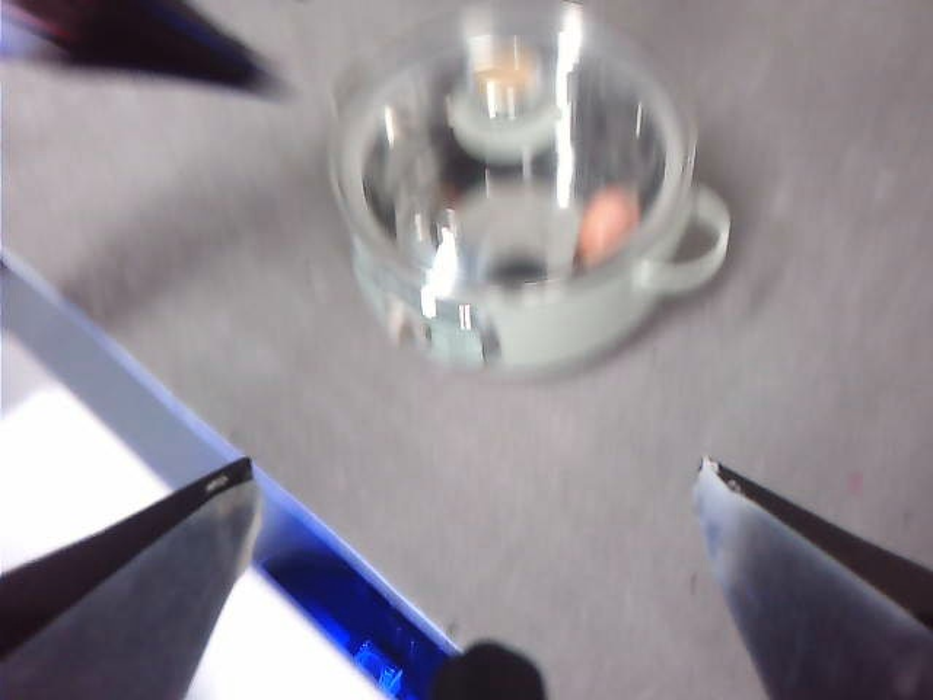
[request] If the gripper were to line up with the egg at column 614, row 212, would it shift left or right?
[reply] right
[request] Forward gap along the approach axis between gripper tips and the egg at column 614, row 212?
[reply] 355 mm
